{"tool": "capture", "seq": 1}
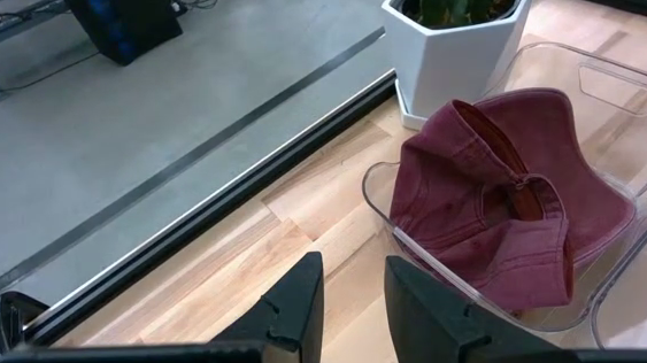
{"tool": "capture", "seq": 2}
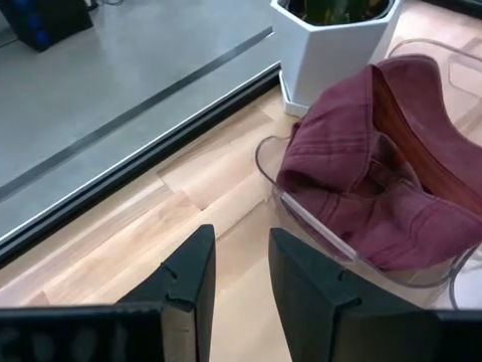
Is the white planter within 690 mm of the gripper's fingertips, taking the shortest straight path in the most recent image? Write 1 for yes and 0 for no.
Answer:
1
